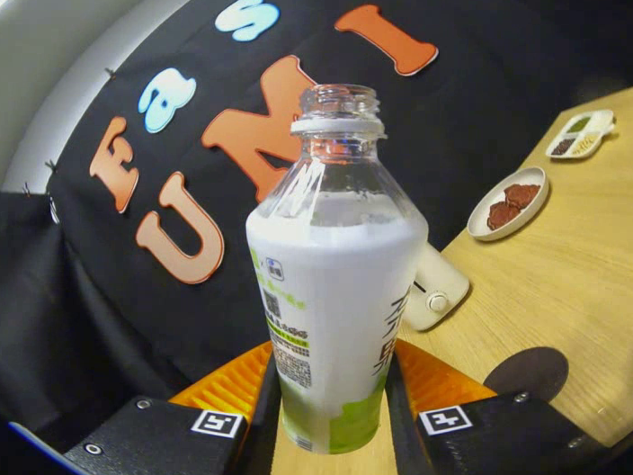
Query: What's the z-distance of pixel column 273, row 275 from the camera? Give it in centimeters. Number only.
Result: 8.4
Query: does pixel column 457, row 355 sit closer to the lens than pixel column 144, row 314 does
Result: yes
Query: i need the depth for pixel column 225, row 85
Give it in centimeters. Number only.
Result: 73.5
Query: What is the distance between the camera and pixel column 416, row 377? Give it in centimeters. Number only.
Result: 10.0
Query: Compute the norm of the vector from pixel column 225, row 85 to pixel column 273, row 275. Give it in centimeters. Number only.
Result: 87.3
Query: How far is pixel column 144, row 314 away from pixel column 371, row 419? Give it in centimeters. Number only.
Result: 102.7
